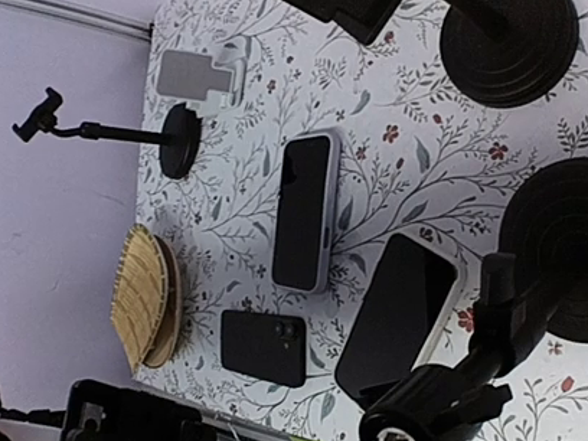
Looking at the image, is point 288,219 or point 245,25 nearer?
point 288,219

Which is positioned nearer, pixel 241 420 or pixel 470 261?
pixel 470 261

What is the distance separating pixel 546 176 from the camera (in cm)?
28.1

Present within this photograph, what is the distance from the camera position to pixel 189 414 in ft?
0.711

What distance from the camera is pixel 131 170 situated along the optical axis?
0.917 meters

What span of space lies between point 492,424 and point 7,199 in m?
0.800

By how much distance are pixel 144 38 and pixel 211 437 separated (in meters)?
0.933

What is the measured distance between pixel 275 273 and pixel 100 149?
55.8 cm

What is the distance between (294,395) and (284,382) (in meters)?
0.017

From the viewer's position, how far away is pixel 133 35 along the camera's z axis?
0.943 meters

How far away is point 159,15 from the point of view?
88.0 cm

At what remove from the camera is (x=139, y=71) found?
95.2 cm

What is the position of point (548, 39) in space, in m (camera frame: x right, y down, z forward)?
(0.169, -0.124, 0.285)

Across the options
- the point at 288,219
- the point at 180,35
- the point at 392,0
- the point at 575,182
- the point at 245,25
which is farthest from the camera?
the point at 180,35

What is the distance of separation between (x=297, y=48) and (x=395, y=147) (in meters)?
0.196

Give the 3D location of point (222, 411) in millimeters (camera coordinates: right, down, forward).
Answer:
(-91, 234, 572)

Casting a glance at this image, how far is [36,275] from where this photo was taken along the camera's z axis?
2.531ft

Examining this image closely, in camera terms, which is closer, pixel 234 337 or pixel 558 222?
pixel 558 222

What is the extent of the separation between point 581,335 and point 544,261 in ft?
0.170

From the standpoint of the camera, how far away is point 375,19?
421 mm

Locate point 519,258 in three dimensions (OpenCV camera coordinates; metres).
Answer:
(0.143, 0.024, 0.290)

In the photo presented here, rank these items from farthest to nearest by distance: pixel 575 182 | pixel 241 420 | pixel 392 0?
1. pixel 241 420
2. pixel 392 0
3. pixel 575 182

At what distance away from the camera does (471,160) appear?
13.49 inches
